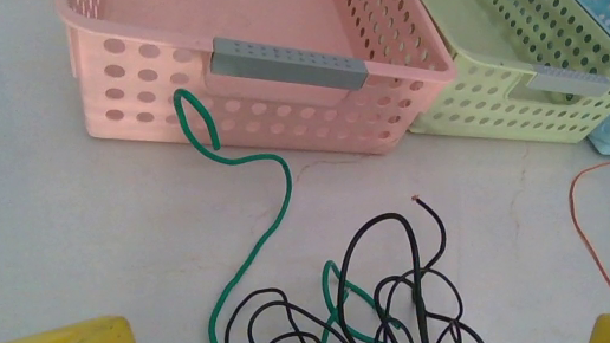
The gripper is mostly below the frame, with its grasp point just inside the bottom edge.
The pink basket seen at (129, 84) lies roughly 19 cm from the fingertips.
